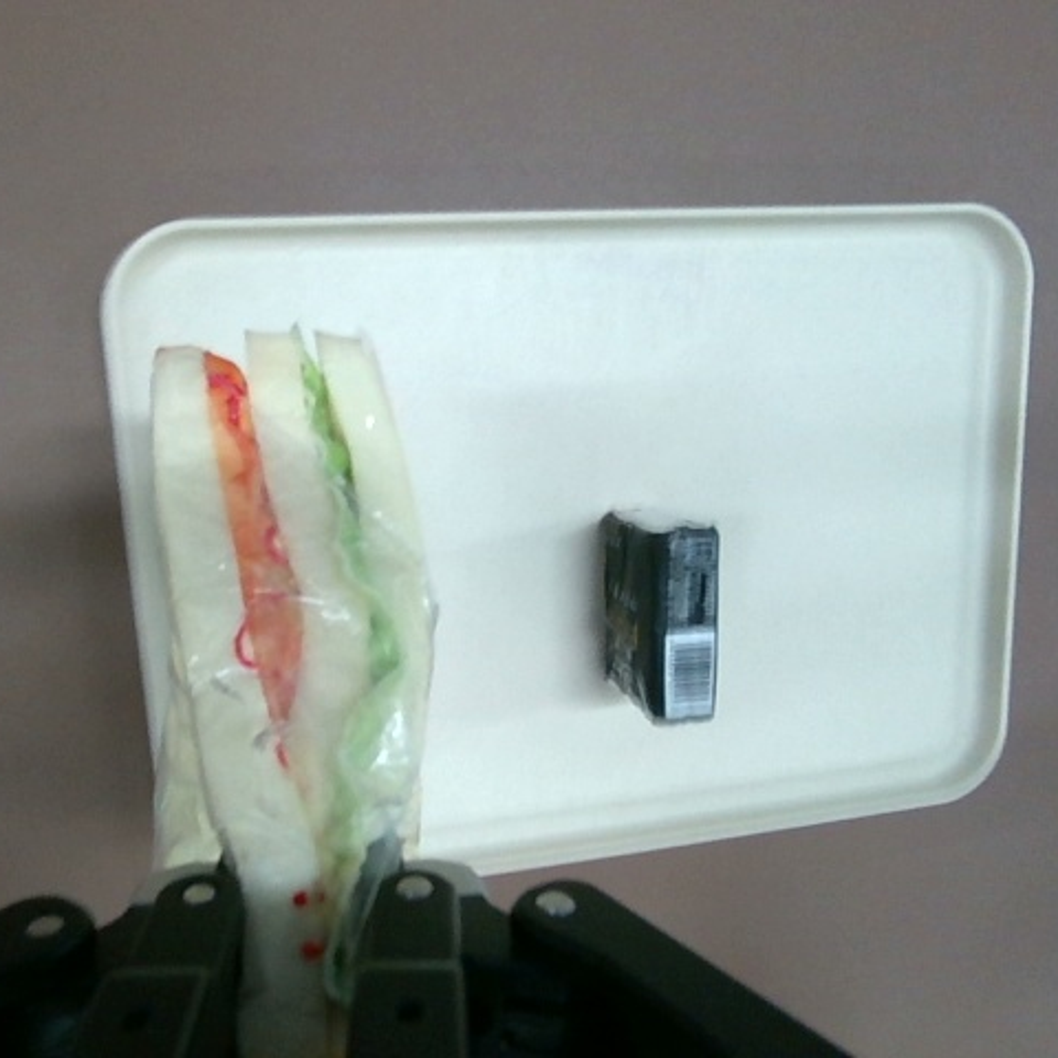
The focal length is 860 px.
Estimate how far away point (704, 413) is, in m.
0.361
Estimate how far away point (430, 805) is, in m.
0.366
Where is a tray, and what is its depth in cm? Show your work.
Position in the image: (799, 380)
Edge pixels: (566, 214), (577, 858)
Span in the image = √((577 − 566)² + (858 − 214)²) = 644 px
Actual span ≈ 27.4 cm
Depth = focal length × actual span ÷ span in the image = 860 × 27.4 ÷ 644 = 36.6 cm
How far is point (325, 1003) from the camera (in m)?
0.117
